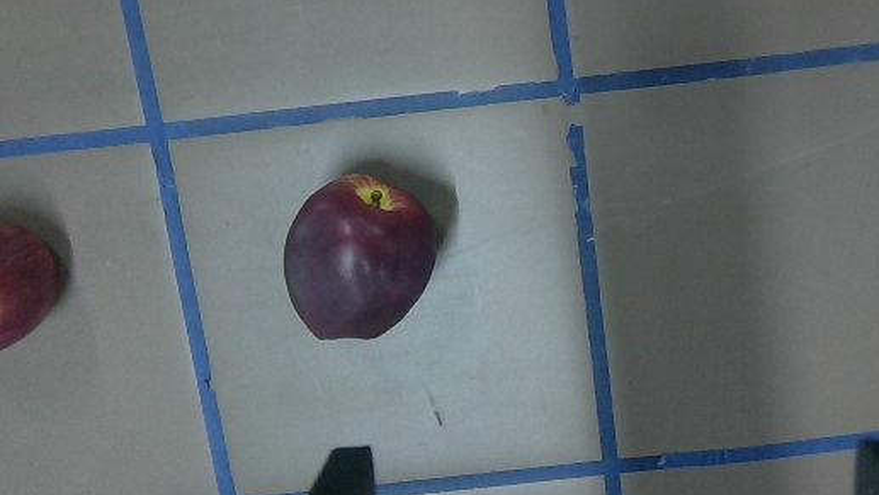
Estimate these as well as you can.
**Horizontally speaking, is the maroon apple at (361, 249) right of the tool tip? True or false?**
False.

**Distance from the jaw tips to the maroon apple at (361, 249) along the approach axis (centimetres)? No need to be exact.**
Around 24 cm.

